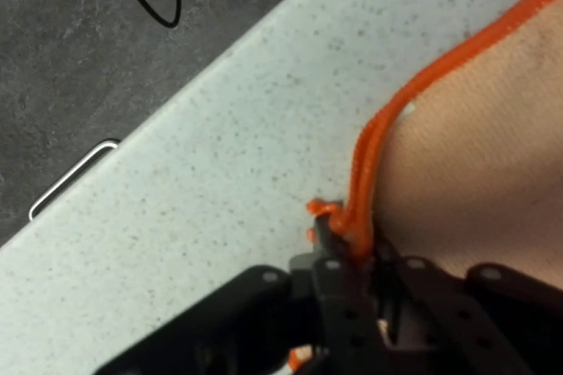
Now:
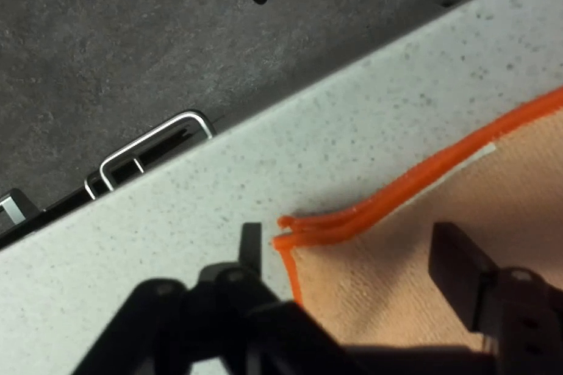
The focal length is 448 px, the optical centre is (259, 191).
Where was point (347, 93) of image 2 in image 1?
[219, 87]
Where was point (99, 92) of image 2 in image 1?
[47, 145]
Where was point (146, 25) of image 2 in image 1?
[82, 71]
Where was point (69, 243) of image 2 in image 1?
out of view
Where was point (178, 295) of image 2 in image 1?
on the gripper
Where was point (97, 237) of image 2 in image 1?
[14, 283]
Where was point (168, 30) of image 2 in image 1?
[105, 72]
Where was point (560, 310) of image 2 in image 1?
on the gripper
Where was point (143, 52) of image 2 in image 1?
[84, 97]
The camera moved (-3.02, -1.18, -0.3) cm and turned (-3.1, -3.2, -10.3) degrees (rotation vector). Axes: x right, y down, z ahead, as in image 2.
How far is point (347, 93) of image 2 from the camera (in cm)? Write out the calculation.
In image 1: (219, 87)
Lens distortion: small
Corrected for the turn = (219, 87) rotated by (3.1, 3.2, 10.3) degrees = (265, 58)
Parallax in x = 265 - 347 = -82 px
Pixels from centre = 265 - 259 = 6 px
Depth = (focal length × move right - pixels from centre × move ahead) / parallax = (448 × (-3.02) - 6 × (-0.3)) / (-82) = (-1352.96 - (-1.8)) / (-82) = -1351.16 / (-82) = 16.5 cm
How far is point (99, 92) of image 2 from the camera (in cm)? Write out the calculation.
In image 1: (47, 145)
Lens distortion: small
Corrected for the turn = (47, 145) rotated by (3.1, 3.2, 10.3) degrees = (88, 87)
Parallax in x = 88 - 99 = -11 px
Pixels from centre = 88 - 259 = -171 px
Depth = (focal length × move right - pixels from centre × move ahead) / parallax = (448 × (-3.02) - (-171) × (-0.3)) / (-11) = (-1352.96 - 51.3) / (-11) = -1404.26 / (-11) = 127.7 cm
